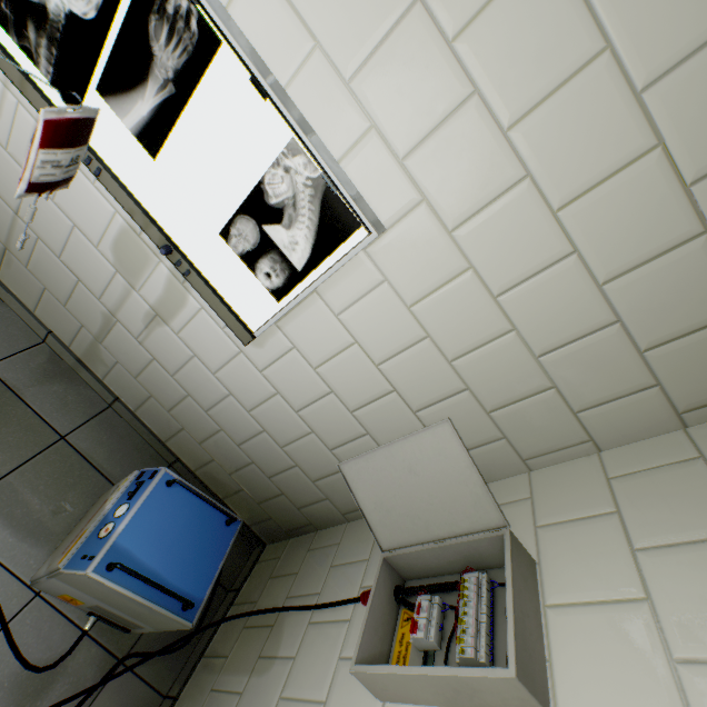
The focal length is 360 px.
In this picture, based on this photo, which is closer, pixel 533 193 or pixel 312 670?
pixel 533 193

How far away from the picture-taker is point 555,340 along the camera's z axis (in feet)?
3.70

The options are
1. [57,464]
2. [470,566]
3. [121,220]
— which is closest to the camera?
[470,566]

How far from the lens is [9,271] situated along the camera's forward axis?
6.13 feet

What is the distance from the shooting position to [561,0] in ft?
2.57

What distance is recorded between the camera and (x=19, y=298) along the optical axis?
1.95 m

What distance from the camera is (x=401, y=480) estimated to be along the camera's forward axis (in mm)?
1236

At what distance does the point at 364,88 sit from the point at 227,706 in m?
2.27

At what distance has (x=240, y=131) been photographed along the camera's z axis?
41.1 inches

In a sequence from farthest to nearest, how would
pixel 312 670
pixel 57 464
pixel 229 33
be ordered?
pixel 57 464 → pixel 312 670 → pixel 229 33

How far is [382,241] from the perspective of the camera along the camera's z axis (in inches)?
45.6

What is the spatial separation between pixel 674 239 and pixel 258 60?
1214 millimetres

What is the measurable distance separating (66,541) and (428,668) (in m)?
1.56

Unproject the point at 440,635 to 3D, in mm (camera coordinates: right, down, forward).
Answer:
(262, 842, 1062)

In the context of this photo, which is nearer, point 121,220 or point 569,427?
point 569,427

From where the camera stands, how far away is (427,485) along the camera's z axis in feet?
3.89

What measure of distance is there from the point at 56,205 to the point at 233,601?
2.20 meters

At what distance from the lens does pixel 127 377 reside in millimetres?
1965

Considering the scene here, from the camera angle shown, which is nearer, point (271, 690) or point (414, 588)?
point (414, 588)

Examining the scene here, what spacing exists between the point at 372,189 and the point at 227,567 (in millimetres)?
2276

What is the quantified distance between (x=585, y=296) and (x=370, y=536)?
137cm

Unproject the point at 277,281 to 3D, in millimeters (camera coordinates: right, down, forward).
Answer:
(-265, -250, 1243)

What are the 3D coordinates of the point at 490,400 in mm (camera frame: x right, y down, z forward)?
(504, 173, 1301)
